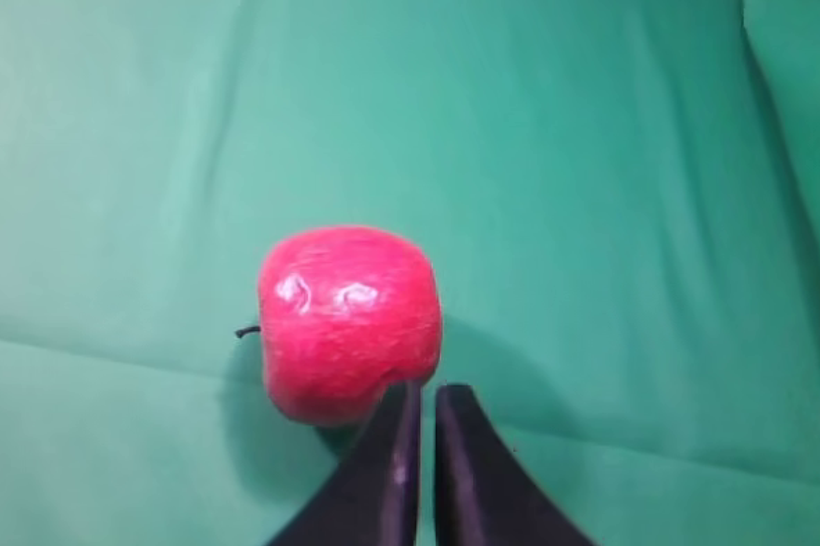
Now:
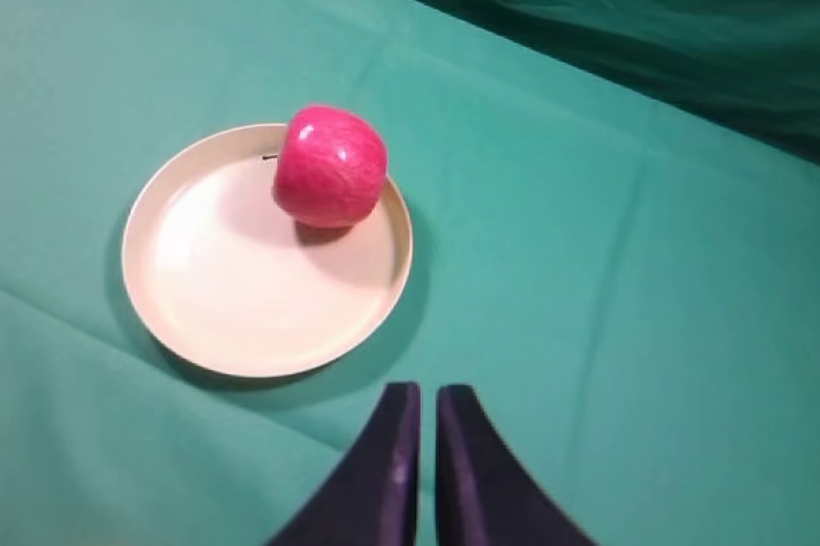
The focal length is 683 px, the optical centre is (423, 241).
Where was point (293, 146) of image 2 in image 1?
moved
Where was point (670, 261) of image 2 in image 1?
[318, 9]
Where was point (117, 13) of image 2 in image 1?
out of view
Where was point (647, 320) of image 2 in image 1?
[292, 78]
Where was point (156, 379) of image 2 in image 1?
out of view
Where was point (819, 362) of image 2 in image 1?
[504, 88]
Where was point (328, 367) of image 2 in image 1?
out of view
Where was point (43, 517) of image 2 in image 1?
out of view
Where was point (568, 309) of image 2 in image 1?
[185, 81]
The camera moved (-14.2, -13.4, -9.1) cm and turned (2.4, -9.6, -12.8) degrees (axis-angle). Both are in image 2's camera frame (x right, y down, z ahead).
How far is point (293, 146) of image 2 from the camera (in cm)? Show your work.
Same point in image 1: it moved, so can't triangulate
Depth ≈ 41.0 cm
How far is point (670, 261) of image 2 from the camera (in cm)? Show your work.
Same point in image 1: (318, 9)
Lens distortion: small
Without the rotation = (318, 9) rotated by (-2.4, 9.6, 12.8) degrees = (483, 37)
Parallax in y = 37 - 261 = -224 px
Pixels from centre = 37 - 241 = -204 px
Depth = (focal length * move down - pixels from centre * move ahead) / parallax = (683 * (-13.4) - (-204) * (-9.1)) / (-224) = (-9152.2 - 1856.4) / (-224) = -11008.6 / (-224) = 49.1 cm
